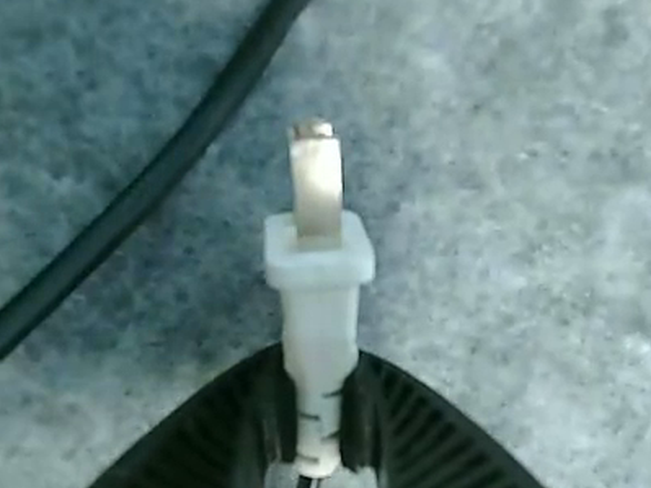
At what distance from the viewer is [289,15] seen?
122mm

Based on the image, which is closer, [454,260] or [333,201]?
[333,201]

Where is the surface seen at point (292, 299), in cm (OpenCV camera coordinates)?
(-0.5, 0.8, 10.5)

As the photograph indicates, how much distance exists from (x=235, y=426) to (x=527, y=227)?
0.206 feet

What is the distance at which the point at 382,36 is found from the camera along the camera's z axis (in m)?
0.126

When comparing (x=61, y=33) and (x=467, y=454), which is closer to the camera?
(x=467, y=454)

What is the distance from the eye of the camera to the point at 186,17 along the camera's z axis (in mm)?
122

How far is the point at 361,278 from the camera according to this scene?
102 mm

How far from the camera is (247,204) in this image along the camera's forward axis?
12.6 cm

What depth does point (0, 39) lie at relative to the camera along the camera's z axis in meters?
0.119

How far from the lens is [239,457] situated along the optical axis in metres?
0.100

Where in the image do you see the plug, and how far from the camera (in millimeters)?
(320, 265), 100 millimeters

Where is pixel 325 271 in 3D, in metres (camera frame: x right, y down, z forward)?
(0.000, 0.004, 0.100)

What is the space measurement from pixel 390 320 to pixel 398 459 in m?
0.034

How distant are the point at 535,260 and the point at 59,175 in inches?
3.26

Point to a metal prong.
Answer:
(312,177)

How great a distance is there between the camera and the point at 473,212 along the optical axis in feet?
0.427
